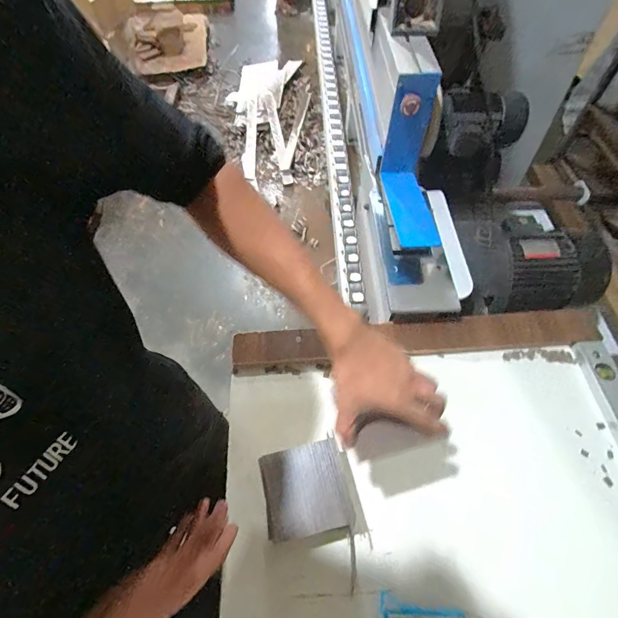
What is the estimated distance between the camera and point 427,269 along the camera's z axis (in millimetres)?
739

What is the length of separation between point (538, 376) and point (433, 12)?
74.9 cm

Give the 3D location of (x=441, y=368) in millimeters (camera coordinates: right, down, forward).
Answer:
(253, 113, 672)

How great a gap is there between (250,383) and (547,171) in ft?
8.563

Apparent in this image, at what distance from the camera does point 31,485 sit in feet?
0.845

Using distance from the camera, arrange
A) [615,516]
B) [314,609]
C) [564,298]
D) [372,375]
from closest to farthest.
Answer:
[372,375] → [314,609] → [615,516] → [564,298]

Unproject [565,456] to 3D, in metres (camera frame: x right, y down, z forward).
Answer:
(0.432, 0.250, 0.594)

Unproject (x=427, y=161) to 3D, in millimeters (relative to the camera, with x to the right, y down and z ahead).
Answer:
(314, -394, 939)

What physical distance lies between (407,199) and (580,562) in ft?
2.278

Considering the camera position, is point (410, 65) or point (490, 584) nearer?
point (490, 584)

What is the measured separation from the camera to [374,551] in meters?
0.526

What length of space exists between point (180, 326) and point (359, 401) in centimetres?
128.1

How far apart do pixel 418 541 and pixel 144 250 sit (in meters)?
1.865

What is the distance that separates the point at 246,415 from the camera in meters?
0.631

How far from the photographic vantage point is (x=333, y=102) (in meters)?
1.080

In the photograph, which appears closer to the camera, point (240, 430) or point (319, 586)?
point (319, 586)

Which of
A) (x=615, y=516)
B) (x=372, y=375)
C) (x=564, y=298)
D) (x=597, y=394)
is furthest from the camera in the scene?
(x=564, y=298)

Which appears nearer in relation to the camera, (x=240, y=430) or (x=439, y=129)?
(x=240, y=430)

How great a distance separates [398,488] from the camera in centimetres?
56.4

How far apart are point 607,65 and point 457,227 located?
2.174 meters

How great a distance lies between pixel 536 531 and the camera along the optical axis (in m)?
0.542

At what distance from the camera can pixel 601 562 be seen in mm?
510

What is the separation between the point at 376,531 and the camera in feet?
1.773
